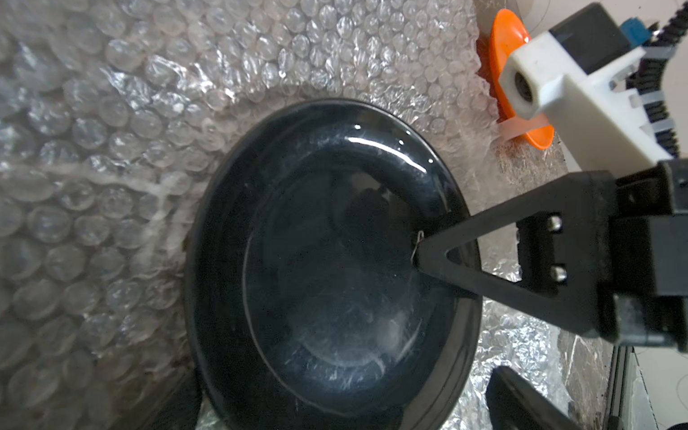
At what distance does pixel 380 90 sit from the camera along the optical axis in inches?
7.62

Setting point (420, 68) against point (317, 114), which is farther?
point (420, 68)

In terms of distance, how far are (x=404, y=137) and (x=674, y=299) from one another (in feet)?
0.393

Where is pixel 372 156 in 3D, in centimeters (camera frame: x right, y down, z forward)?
(1.5, -2.8, 15.6)

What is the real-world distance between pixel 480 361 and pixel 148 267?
0.701 feet

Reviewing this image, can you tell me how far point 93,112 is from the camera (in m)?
0.097

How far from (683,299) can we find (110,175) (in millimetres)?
199

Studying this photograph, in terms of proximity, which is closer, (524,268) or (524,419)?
(524,419)

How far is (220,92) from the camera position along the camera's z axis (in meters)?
0.125

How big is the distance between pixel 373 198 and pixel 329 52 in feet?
0.268

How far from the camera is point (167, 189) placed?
0.107 metres

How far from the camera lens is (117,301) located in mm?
93

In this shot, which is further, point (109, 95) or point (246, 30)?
point (246, 30)

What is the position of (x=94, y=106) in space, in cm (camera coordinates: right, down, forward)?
(-8.1, -3.3, 9.7)

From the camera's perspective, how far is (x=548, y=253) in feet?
0.463

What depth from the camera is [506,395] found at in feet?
0.281

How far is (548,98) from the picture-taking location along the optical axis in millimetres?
155

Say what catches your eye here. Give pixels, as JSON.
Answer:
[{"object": "orange dinner plate", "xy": [503, 50]}]
